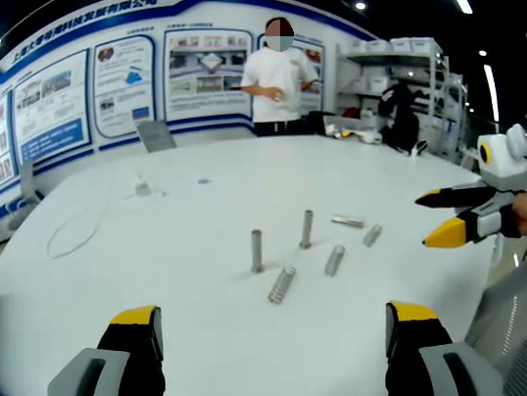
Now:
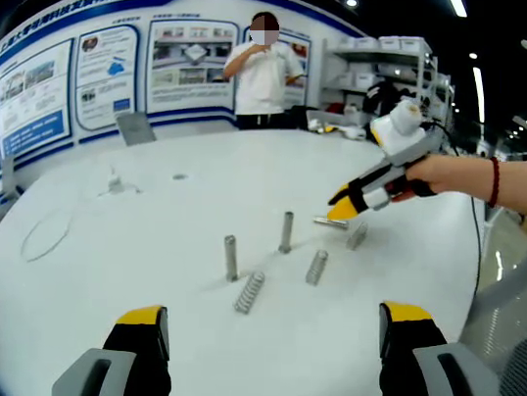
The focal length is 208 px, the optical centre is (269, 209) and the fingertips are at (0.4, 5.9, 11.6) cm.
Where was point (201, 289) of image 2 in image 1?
[229, 280]
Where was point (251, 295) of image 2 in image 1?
[283, 288]
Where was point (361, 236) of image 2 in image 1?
[376, 234]
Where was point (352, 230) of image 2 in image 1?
[367, 229]
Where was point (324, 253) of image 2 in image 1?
[341, 248]
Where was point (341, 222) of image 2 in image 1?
[357, 221]
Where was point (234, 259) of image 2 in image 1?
[259, 251]
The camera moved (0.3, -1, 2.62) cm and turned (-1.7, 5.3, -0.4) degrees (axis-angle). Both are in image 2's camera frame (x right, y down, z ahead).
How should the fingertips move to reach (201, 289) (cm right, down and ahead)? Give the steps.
Same point in image 1: (229, 280)
Lens distortion: too large to triangulate
Estimated depth ≈ 21.2 cm
Right of the camera ≈ -7.7 cm
Down from the camera ≈ 9.0 cm
Offset = (right, down, depth) - fingertips = (-7.7, 9.0, 21.2) - (0.4, 5.9, 11.6) = (-8.1, 3.1, 9.6) cm
Between the fingers? no
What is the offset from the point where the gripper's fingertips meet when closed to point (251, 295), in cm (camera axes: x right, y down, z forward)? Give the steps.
Same point in image 1: (283, 288)
Lens distortion: too large to triangulate
Estimated depth ≈ 21.1 cm
Right of the camera ≈ -2.0 cm
Down from the camera ≈ 9.3 cm
Offset = (right, down, depth) - fingertips = (-2.0, 9.3, 21.1) - (0.4, 5.9, 11.6) = (-2.4, 3.4, 9.5) cm
Between the fingers? no
